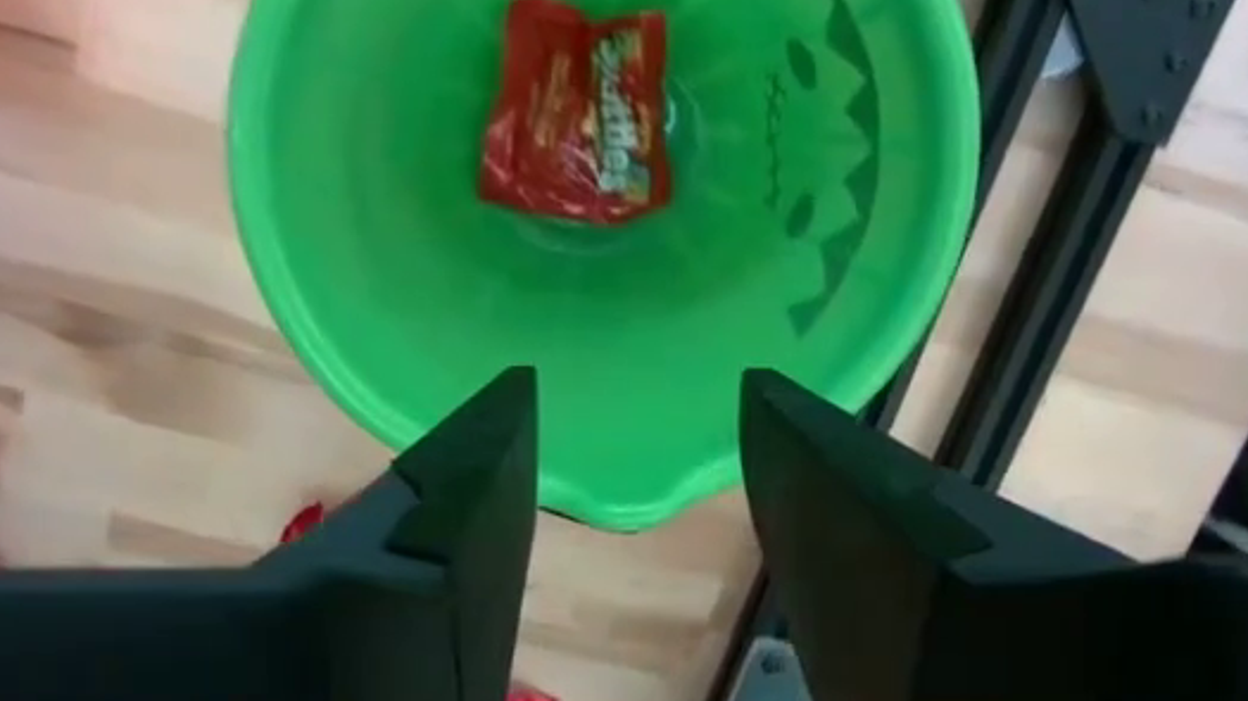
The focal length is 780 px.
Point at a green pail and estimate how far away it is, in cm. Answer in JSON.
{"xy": [828, 310], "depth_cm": 20.7}
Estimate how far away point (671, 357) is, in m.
0.236
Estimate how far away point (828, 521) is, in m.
0.077
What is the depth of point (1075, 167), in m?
0.305
